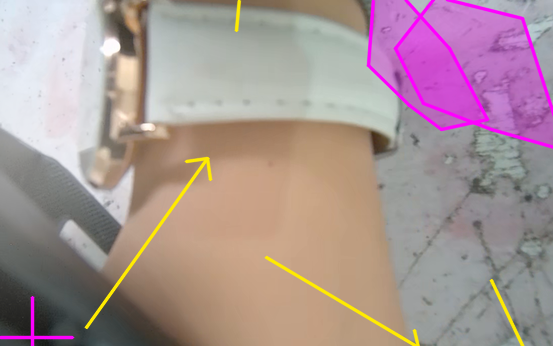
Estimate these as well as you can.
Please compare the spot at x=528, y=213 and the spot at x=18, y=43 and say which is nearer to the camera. spot at x=528, y=213
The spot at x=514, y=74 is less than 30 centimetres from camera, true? Yep
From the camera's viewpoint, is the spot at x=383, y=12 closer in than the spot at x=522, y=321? Nope
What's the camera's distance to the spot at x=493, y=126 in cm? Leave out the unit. 12.4
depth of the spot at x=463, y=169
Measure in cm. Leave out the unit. 12.4
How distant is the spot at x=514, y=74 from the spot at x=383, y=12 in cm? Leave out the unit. 5.1
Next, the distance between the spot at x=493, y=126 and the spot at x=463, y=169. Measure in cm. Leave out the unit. 1.7
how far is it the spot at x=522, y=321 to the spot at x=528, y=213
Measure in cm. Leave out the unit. 3.2
